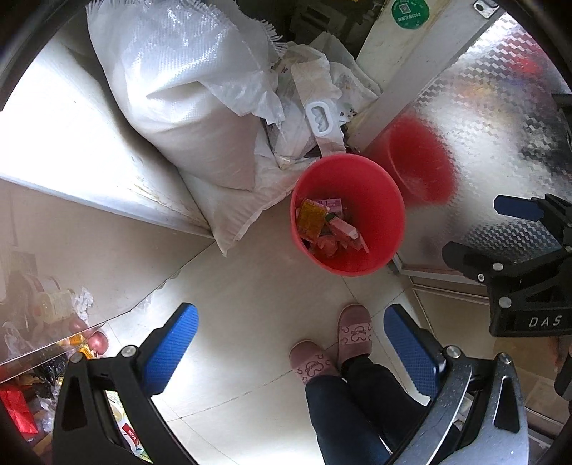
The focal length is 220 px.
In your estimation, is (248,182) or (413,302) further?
(413,302)

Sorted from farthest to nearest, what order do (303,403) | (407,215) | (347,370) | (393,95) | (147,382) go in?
(303,403), (347,370), (407,215), (393,95), (147,382)

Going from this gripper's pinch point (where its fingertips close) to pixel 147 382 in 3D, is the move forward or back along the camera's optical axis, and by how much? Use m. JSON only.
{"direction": "back", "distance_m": 0.075}

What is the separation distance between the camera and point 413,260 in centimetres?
48.2

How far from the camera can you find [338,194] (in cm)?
53.0

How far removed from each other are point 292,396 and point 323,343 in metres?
0.217

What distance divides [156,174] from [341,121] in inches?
13.34

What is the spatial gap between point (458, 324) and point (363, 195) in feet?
1.419

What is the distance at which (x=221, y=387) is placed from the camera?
56.2 centimetres

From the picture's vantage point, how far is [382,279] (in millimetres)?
619

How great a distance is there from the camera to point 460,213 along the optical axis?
0.876 ft

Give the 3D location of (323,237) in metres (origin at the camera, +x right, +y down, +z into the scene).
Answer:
(0.084, -0.005, 0.535)

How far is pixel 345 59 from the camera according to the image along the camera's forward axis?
24.2 centimetres

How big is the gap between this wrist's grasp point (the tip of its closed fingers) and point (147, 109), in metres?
0.194

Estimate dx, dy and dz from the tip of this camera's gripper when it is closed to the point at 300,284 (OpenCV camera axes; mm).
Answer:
(31, 90, 470)

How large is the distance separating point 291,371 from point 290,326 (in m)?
0.159

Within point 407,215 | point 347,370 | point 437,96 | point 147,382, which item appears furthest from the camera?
point 347,370

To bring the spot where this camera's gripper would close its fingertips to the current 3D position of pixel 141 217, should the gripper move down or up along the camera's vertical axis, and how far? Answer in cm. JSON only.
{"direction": "up", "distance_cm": 5.6}

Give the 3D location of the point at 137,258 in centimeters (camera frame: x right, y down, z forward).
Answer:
(-21.8, 2.7, 25.9)

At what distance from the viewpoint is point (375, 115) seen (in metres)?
0.294

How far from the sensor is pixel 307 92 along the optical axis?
0.291m

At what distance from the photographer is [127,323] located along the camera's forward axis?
541 mm

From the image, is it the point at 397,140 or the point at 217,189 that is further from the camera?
the point at 217,189

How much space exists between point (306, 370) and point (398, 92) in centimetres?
66.1

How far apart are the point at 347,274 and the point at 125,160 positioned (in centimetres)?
35.8

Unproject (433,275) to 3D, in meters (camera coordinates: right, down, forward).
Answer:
(0.326, 0.082, 0.411)
